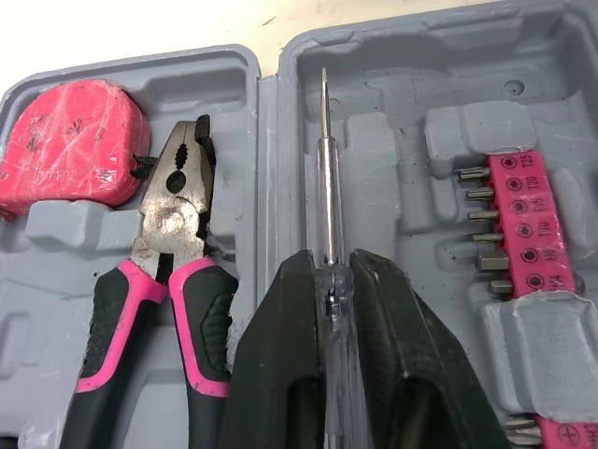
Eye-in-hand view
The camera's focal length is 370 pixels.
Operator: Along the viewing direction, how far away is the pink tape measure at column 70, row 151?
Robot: 0.149 metres.
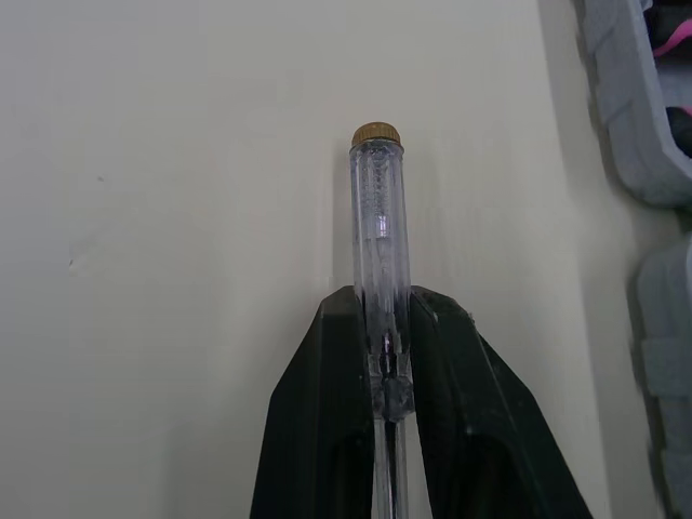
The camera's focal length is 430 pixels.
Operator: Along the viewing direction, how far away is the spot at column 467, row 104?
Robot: 0.125 metres.
